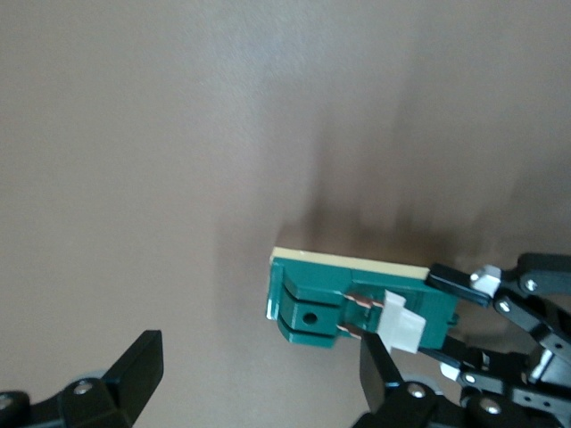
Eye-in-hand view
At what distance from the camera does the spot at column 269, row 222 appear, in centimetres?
~23.9 centimetres
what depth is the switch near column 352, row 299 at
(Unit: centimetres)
~20.8 centimetres
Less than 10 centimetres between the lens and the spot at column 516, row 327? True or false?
False
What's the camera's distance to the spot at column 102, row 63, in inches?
~8.6 inches
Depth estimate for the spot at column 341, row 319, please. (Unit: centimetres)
~21.2 centimetres
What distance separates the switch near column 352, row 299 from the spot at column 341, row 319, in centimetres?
~1.6 centimetres
